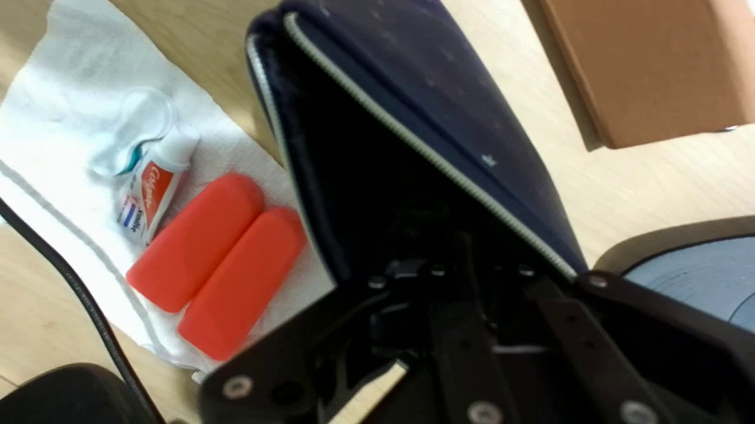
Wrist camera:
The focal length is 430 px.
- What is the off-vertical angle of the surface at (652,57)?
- 44°
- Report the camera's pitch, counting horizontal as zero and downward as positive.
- 70°
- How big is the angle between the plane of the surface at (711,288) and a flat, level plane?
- 25°
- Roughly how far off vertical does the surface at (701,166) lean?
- 90°
